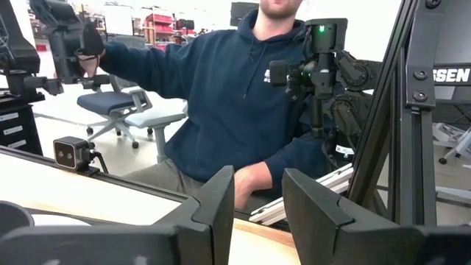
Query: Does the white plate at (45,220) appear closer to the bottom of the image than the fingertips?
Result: yes
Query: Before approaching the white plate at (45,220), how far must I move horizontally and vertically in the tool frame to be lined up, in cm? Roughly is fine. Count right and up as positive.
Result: [-24, -14]
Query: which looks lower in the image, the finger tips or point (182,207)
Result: point (182,207)
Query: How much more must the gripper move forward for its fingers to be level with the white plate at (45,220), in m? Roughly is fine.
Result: 0.13
